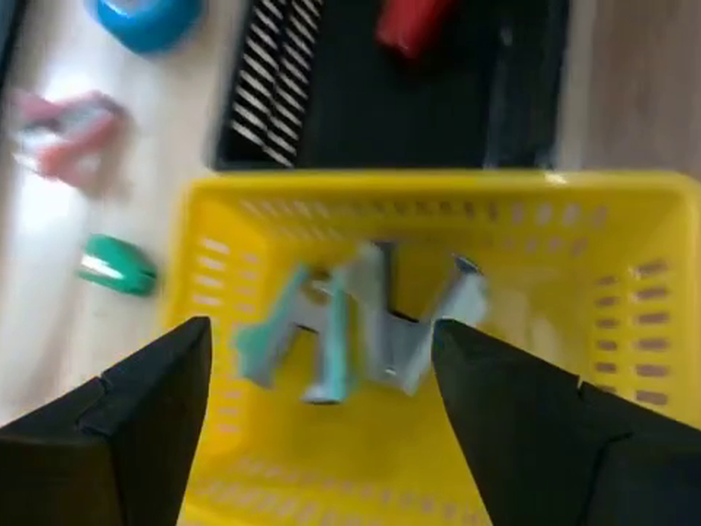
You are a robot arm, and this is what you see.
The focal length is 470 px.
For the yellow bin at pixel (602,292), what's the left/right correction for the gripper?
Right 0.100 m.
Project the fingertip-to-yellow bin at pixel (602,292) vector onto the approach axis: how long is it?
0.053 m.
